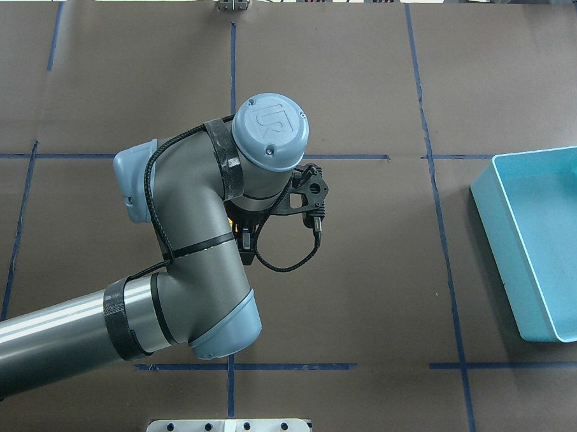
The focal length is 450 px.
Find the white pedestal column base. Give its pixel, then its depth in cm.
(266, 428), 71.0 cm
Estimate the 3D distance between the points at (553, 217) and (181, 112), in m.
0.758
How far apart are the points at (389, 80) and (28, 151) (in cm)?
77.5
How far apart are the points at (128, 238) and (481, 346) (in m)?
0.657
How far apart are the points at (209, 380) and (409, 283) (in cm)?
39.7
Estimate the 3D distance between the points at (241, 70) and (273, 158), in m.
0.607
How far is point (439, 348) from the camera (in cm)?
77.0
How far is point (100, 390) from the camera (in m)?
0.738
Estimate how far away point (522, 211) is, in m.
0.856
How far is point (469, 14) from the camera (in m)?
1.029
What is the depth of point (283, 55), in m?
0.986
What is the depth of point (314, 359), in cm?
76.3
